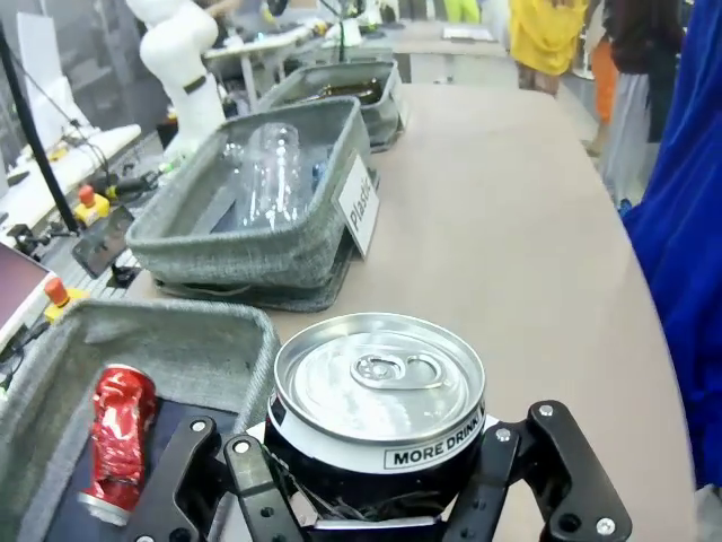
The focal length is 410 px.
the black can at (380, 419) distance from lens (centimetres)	10.2
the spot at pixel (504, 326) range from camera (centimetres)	35.9
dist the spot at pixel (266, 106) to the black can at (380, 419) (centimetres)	67.8
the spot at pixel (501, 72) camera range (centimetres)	210.3
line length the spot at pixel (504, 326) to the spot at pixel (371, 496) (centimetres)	29.2
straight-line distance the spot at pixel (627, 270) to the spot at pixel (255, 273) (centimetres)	39.6
